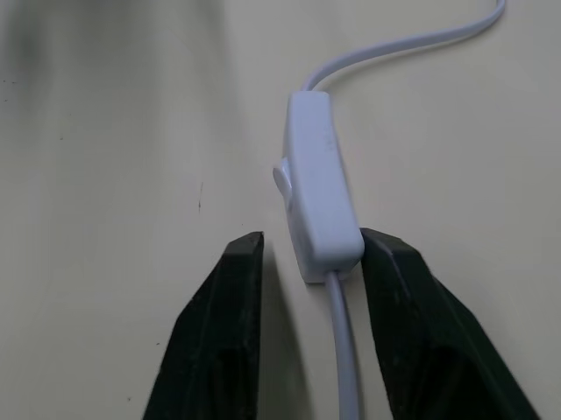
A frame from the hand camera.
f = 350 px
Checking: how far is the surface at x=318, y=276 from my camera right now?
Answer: The camera is 9.5 cm from the surface at x=318, y=276.
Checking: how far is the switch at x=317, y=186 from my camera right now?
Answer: The camera is 9.5 cm from the switch at x=317, y=186.
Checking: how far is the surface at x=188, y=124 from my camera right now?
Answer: The camera is 14.0 cm from the surface at x=188, y=124.
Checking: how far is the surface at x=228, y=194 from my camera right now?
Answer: The camera is 12.4 cm from the surface at x=228, y=194.
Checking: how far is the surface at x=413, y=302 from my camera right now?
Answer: The camera is 6.5 cm from the surface at x=413, y=302.
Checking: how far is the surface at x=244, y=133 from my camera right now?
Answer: The camera is 13.7 cm from the surface at x=244, y=133.
